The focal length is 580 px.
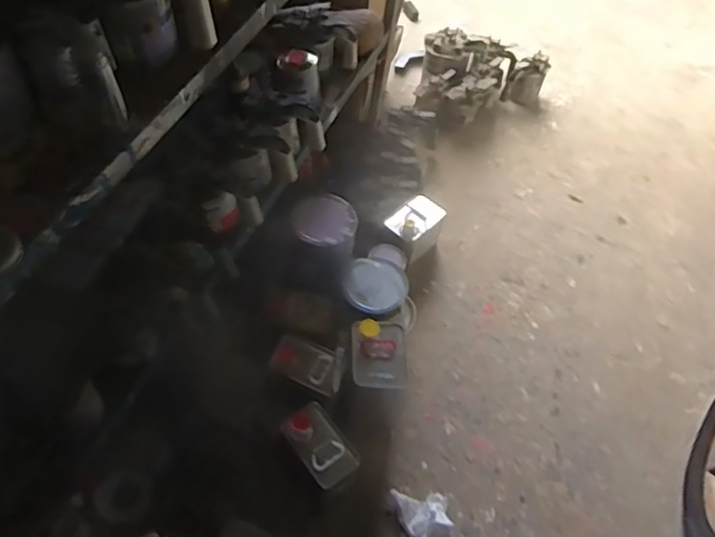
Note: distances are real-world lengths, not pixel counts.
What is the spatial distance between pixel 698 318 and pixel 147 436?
1.397 meters

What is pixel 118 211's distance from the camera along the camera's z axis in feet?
3.409

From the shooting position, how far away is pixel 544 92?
227.8 centimetres

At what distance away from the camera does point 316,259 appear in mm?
1452

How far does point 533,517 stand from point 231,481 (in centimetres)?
69.4

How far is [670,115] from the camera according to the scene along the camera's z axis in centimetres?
211.0

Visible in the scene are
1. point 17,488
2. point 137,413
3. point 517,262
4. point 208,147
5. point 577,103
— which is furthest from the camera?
point 577,103

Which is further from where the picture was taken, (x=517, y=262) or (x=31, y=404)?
(x=517, y=262)

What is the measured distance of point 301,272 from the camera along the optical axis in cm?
145.1

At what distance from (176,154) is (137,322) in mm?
346

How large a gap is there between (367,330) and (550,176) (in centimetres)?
107.2

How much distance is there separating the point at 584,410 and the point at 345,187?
3.320 ft

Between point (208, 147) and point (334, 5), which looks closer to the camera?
point (208, 147)

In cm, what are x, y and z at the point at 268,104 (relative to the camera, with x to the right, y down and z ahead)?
(-19.2, -34.9, 119.9)

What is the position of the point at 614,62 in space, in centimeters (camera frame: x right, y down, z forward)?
(93.2, -77.5, 231.5)

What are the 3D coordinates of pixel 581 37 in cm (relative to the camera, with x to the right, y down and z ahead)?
(85.8, -91.6, 241.6)

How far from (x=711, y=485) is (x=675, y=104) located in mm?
1284

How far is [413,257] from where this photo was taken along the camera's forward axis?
1.832m

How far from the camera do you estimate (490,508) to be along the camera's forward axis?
57.50 inches

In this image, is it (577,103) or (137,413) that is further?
(577,103)

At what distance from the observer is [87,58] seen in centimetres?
68.4

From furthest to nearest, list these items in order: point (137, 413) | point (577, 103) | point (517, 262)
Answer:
point (577, 103)
point (517, 262)
point (137, 413)

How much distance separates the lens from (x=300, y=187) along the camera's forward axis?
1.823m
